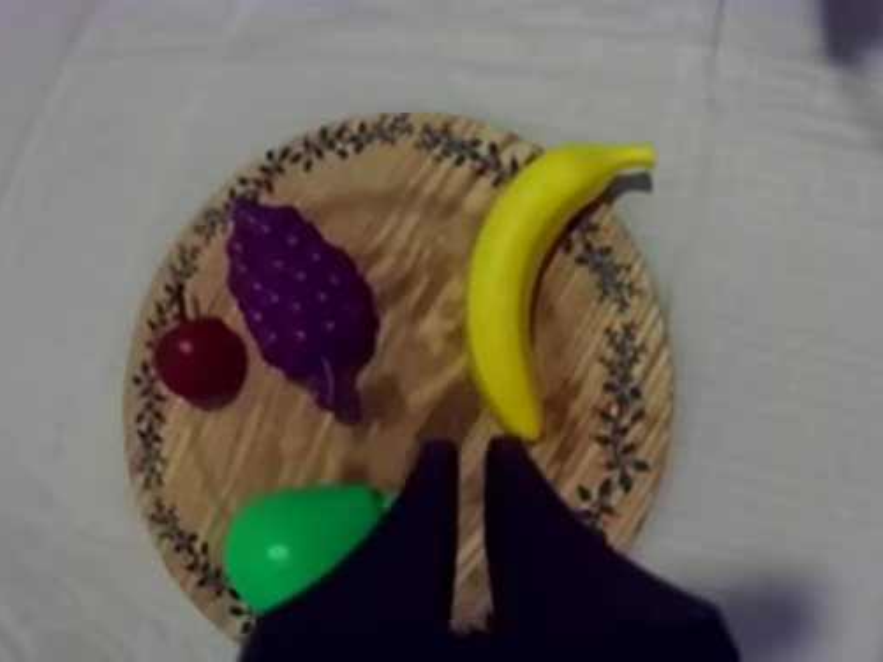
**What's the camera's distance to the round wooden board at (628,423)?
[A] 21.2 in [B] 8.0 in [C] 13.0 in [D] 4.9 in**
C

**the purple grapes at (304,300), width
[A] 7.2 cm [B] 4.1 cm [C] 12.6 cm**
A

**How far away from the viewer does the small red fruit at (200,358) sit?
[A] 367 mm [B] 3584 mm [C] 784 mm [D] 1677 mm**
A

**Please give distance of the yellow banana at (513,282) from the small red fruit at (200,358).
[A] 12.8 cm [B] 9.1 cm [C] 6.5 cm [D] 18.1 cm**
D

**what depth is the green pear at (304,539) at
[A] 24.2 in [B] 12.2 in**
B

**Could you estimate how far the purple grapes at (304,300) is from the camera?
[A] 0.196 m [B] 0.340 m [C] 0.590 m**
B

